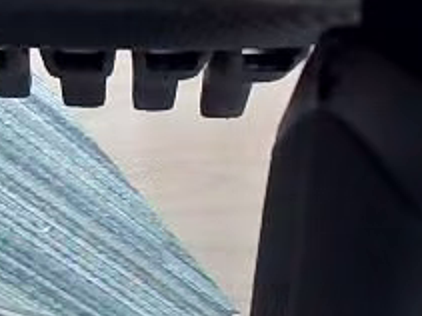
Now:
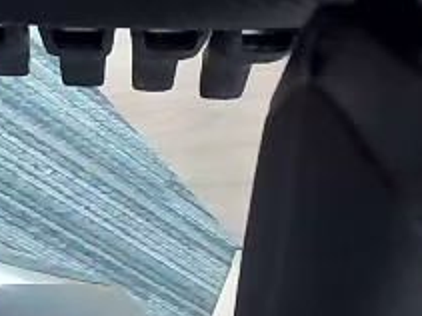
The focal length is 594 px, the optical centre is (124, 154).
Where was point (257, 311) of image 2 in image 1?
on the gripper
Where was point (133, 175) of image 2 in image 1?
[131, 234]
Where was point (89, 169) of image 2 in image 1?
[86, 227]
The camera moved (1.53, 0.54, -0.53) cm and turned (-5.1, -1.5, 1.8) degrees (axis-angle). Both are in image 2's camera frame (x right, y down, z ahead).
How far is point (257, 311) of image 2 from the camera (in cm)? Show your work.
In image 1: it moves with the camera, so can't triangulate
Depth by eye ≈ 5.7 cm
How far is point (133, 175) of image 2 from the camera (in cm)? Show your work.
In image 1: (131, 234)
Lens distortion: small
With the camera's turn undone = (131, 234) rotated by (5.1, 1.5, -1.8) degrees = (148, 180)
Disparity in x = 148 − 133 = 15 px
Pixels from centre = 148 − 124 = 24 px
Depth = (focal length × move right − pixels from centre × move ahead) ÷ disparity = (594 × 1.53 − 24 × (-0.53)) ÷ 15 = (908.82 − (-12.72)) ÷ 15 = 921.54 ÷ 15 = 61.4 cm
